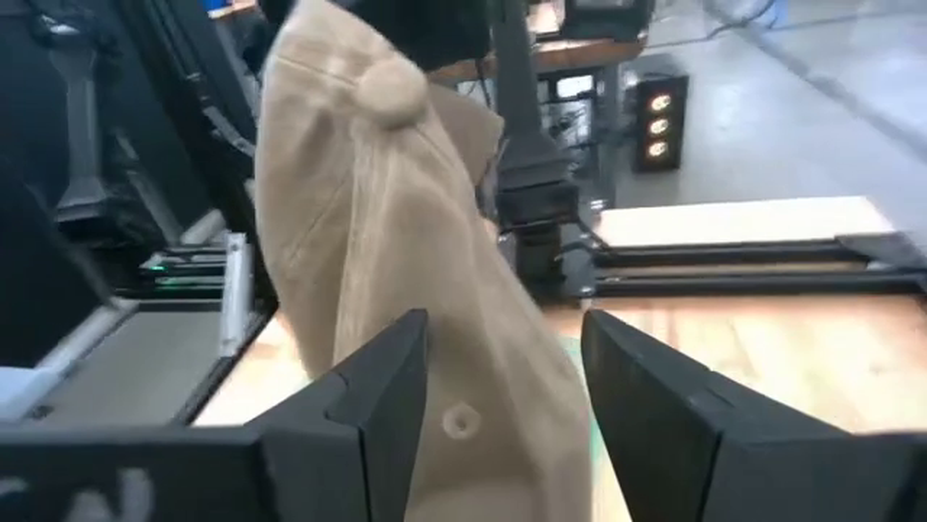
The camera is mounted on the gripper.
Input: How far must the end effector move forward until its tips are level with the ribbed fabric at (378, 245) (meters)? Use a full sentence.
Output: Moving straight along its axis, the tool tip reaches the level of the ribbed fabric at (378, 245) after 0.012 m.
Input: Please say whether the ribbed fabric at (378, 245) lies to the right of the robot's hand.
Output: no
